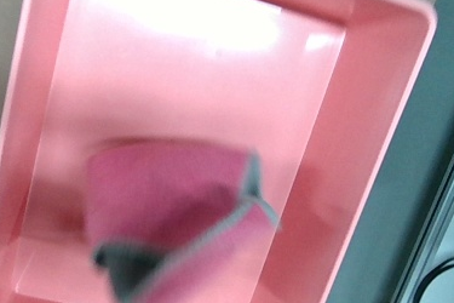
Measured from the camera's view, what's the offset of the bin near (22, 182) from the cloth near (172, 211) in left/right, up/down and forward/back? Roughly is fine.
left: 115 millimetres, up: 21 millimetres and forward: 17 millimetres
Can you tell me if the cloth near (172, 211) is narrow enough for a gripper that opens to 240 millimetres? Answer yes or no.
yes
